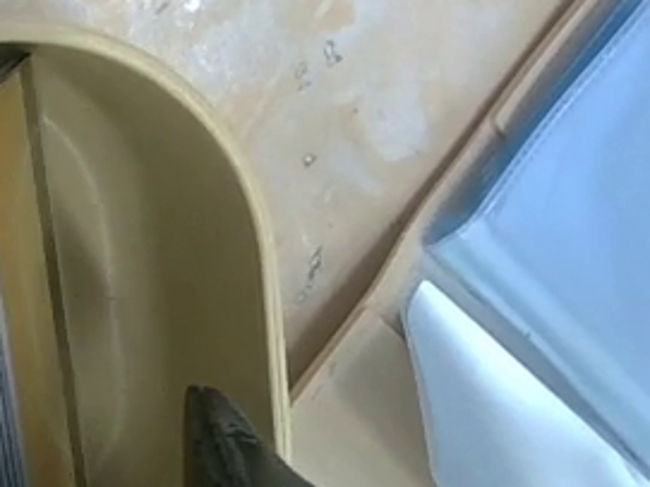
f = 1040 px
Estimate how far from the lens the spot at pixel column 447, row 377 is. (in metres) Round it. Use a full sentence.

Measured from the camera, the spot at pixel column 447, row 377 is 0.21 m away.

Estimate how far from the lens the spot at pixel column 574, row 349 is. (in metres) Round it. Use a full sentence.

Measured from the camera, the spot at pixel column 574, row 349 is 0.22 m away.

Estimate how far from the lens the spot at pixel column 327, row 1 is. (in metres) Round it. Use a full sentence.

Measured from the camera, the spot at pixel column 327, row 1 is 0.19 m away.

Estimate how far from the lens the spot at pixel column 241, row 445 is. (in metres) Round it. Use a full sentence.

Measured from the camera, the spot at pixel column 241, row 445 is 0.12 m away.

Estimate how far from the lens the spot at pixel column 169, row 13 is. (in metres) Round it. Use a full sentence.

Measured from the camera, the spot at pixel column 169, row 13 is 0.17 m away.

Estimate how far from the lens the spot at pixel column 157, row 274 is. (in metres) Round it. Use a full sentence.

Measured from the camera, the spot at pixel column 157, row 274 is 0.16 m away.

